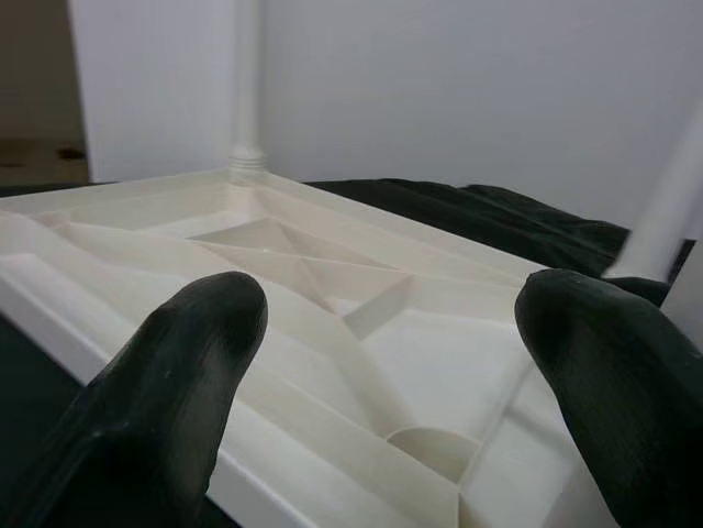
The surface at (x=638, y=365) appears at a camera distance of 2.6 inches.
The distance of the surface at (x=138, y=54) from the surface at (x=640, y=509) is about 21.7 inches.
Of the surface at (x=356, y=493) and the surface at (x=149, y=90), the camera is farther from the surface at (x=149, y=90).
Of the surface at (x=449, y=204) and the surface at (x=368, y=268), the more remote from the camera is the surface at (x=449, y=204).
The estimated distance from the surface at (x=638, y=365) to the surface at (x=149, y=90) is 21.3 inches.
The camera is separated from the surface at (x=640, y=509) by 2.6 inches.
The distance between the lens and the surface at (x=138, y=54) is 18.5 inches.
